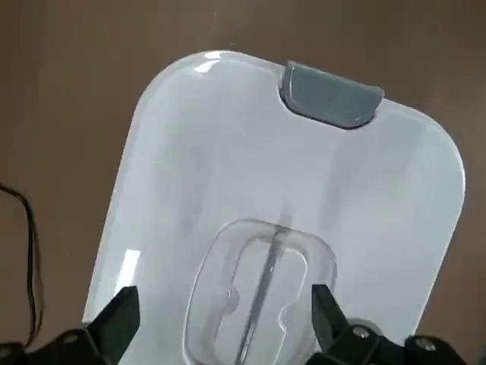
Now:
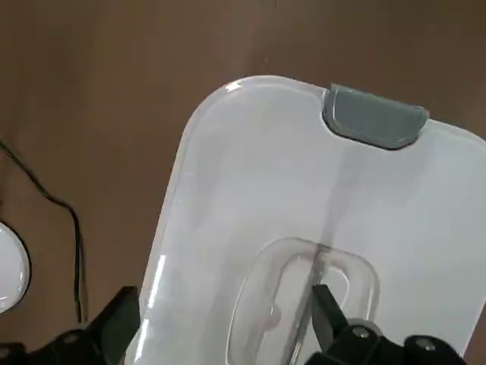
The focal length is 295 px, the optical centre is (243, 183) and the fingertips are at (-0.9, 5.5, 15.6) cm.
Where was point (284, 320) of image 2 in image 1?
[243, 302]
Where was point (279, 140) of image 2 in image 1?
[236, 118]
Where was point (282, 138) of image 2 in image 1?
[239, 116]
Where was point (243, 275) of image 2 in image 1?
[199, 258]
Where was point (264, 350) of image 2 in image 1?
[222, 335]
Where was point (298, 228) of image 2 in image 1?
[255, 209]
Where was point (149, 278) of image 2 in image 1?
[100, 264]
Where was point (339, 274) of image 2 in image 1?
[297, 255]
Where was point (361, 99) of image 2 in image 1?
[318, 77]
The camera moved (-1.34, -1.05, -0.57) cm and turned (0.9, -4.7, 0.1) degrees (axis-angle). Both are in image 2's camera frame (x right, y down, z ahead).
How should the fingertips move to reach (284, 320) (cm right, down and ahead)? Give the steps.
In image 1: (243, 302)
Lens distortion: small, but the shift is too small to rely on once the turn is undone
Depth by eye ~ 21.5 cm
Right of the camera = (x - centre x) * depth / focal length = (284 - 243) * 21.5 / 295 = 3.0 cm
Down from the camera = (y - centre y) * depth / focal length = (320 - 183) * 21.5 / 295 = 10.0 cm
Offset = (right, down, depth) - fingertips = (3.0, 10.0, 21.5) - (-0.9, 5.5, 15.6) = (3.9, 4.5, 5.9) cm
Between the fingers? no
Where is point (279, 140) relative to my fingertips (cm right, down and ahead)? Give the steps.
In image 1: (236, 118)
Lens distortion: small
With the camera's turn undone = (236, 118) rotated by (-0.9, 4.7, -0.1) degrees = (260, 123)
Parallax in x = 260 - 279 = -19 px
Pixels from centre = 260 - 243 = 17 px
Depth = (focal length * move right - pixels from centre * move ahead) / parallax = (295 * (-1.34) - 17 * (-0.57)) / (-19) = (-395.3 - (-9.69)) / (-19) = -385.61 / (-19) = 20.3 cm
Right of the camera = (x - centre x) * depth / focal length = (279 - 243) * 20.3 / 295 = 2.5 cm
Down from the camera = (y - centre y) * depth / focal length = (140 - 183) * 20.3 / 295 = -3.0 cm
Offset = (right, down, depth) - fingertips = (2.5, -3.0, 20.3) - (-0.9, 5.5, 15.6) = (3.4, -8.5, 4.7) cm
Between the fingers? no
